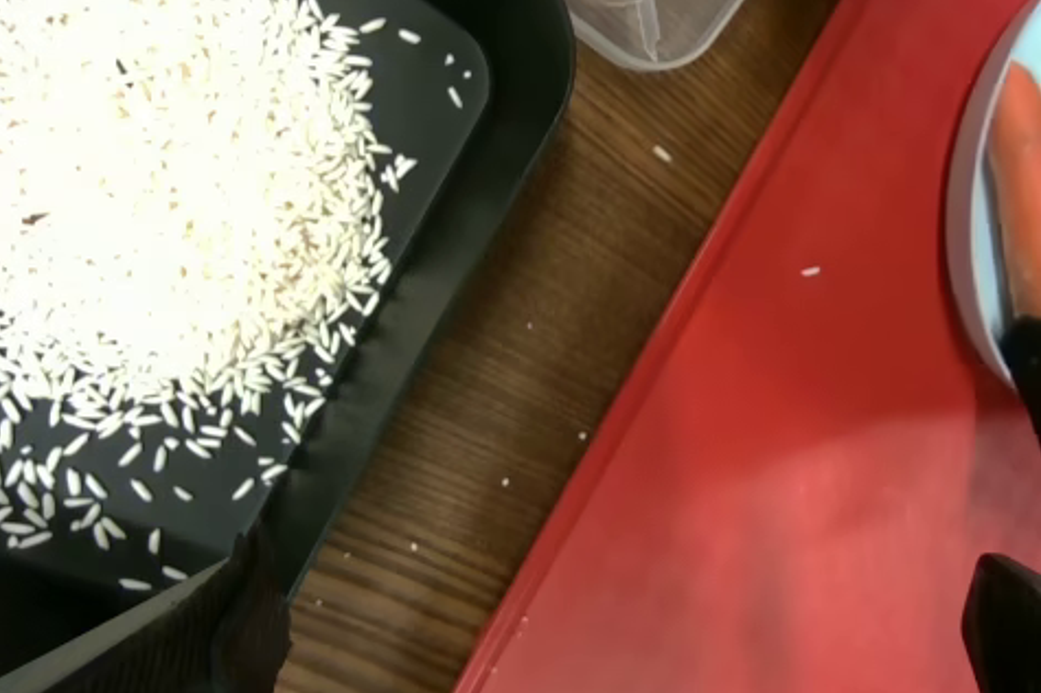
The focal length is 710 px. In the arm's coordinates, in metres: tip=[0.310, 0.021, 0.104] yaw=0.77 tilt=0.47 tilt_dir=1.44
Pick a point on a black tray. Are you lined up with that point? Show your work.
Black tray: pixel (18, 608)
Going straight down, the gripper lands at: (468, 390)
Offset right in the picture ~ -0.104 m
Offset up in the picture ~ -0.038 m
Picture right, in the arm's axes = (cos(yaw), sin(yaw)) = (cos(0.77), sin(0.77)) = (0.718, 0.696)
Picture up, in the arm's axes = (-sin(yaw), cos(yaw)) = (-0.696, 0.718)
Move = offset right * picture right + offset up * picture up = -0.104 * (0.718, 0.696) + (-0.038) * (-0.696, 0.718) = (-0.048, -0.100) m
New position = tip + move = (0.310, 0.021) + (-0.048, -0.100) = (0.262, -0.079) m
Length of the move = sqrt((-0.048)**2 + (-0.100)**2) = 0.111 m
Lined up (within 0.02 m)? 0.111 >= 0.02, so no
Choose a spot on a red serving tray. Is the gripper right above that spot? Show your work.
Red serving tray: pixel (811, 468)
Going straight down, the gripper lands at: (468, 390)
Offset right in the picture ~ 0.120 m
Offset up in the picture ~ -0.037 m
Picture right, in the arm's axes = (cos(yaw), sin(yaw)) = (cos(0.77), sin(0.77)) = (0.718, 0.696)
Picture up, in the arm's axes = (-sin(yaw), cos(yaw)) = (-0.696, 0.718)
Move = offset right * picture right + offset up * picture up = 0.120 * (0.718, 0.696) + (-0.037) * (-0.696, 0.718) = (0.112, 0.057) m
New position = tip + move = (0.310, 0.021) + (0.112, 0.057) = (0.422, 0.078) m
Length of the move = sqrt(0.112**2 + 0.057**2) = 0.126 m
Lined up (within 0.02 m)? 0.126 >= 0.02, so no
